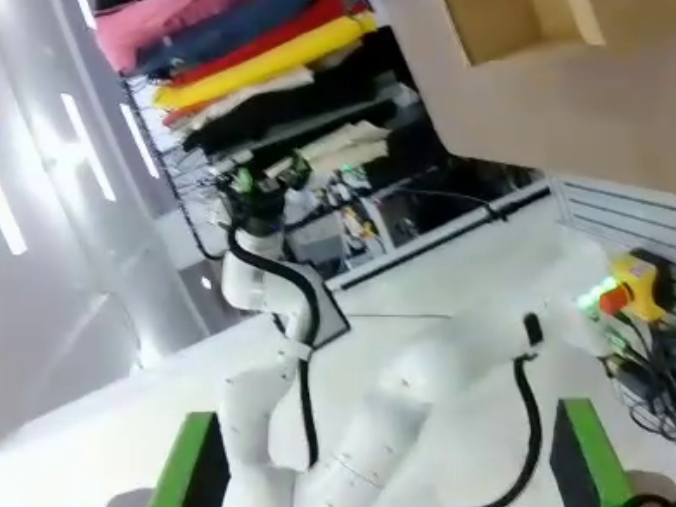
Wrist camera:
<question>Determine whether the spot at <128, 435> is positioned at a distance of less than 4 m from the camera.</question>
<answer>Yes.</answer>
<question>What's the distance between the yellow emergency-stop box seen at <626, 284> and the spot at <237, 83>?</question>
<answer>1.45 m.</answer>
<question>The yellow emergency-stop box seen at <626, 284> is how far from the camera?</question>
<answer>0.81 m.</answer>
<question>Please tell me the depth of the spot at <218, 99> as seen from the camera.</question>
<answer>1.95 m.</answer>
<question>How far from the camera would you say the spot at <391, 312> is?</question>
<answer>1.25 m.</answer>
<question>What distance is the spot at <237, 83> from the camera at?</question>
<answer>1.92 m.</answer>
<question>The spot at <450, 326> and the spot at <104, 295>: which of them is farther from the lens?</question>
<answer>The spot at <104, 295>.</answer>
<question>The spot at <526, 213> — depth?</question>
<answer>1.26 m.</answer>
